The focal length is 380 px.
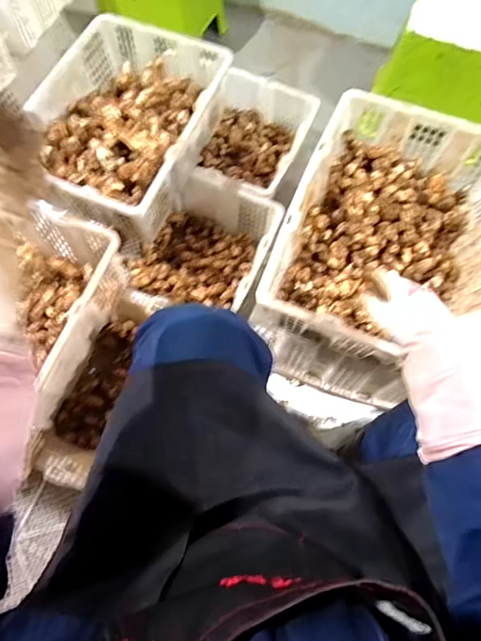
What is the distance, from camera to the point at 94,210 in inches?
32.29

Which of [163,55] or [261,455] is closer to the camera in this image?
[261,455]

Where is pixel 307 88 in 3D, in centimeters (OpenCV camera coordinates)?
(23.6, -81.8, 133.0)

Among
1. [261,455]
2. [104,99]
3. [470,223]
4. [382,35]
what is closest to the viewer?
[261,455]

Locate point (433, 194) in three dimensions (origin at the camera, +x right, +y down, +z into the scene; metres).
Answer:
(0.387, -0.253, 0.758)

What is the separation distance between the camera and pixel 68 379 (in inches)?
27.55

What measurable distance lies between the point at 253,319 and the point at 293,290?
30.0cm

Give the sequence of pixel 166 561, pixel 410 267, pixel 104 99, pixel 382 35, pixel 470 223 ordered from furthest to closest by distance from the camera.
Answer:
pixel 382 35 > pixel 104 99 > pixel 470 223 > pixel 410 267 > pixel 166 561

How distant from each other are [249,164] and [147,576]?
3.210 feet

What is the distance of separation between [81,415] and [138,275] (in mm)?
371

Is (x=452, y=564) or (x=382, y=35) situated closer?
(x=452, y=564)

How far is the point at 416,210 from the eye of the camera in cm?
71.4

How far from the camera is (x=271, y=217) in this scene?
91.9 centimetres

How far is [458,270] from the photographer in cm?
73.5

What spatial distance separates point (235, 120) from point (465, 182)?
0.65m

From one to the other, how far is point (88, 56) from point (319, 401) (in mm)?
986

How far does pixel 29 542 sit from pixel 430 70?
148.0cm

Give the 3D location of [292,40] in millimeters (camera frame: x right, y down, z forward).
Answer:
(191, -1035, 1393)

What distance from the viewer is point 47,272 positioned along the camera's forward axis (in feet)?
2.47

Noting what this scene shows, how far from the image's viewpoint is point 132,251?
3.409 feet

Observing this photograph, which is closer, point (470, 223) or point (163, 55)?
point (470, 223)

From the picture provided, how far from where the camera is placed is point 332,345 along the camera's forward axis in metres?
0.68

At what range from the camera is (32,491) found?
2.642 feet
